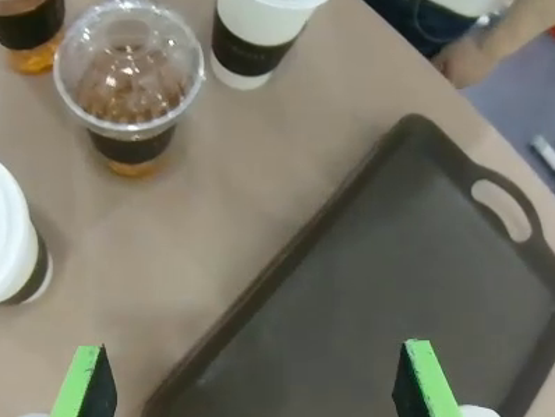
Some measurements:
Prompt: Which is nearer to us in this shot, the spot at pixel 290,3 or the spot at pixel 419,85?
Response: spot at pixel 290,3

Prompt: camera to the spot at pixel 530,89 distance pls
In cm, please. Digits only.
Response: 180.9

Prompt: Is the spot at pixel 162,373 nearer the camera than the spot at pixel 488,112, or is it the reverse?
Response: spot at pixel 162,373

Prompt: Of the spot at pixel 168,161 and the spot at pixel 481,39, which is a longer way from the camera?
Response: spot at pixel 481,39

